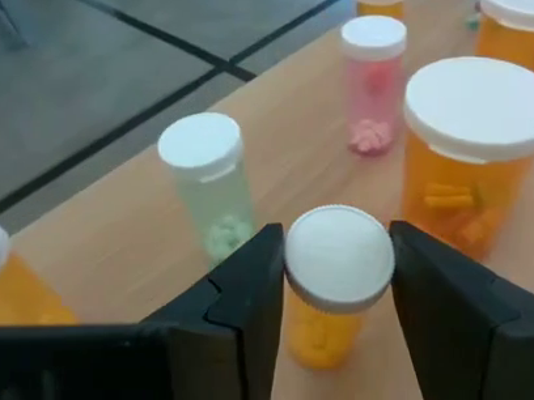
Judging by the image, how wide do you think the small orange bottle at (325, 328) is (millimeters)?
approx. 22 mm

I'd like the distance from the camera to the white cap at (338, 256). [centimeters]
approx. 10.1 cm

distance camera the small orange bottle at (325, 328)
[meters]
approx. 0.120 m

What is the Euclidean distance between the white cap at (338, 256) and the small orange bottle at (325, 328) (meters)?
approx. 0.031 m

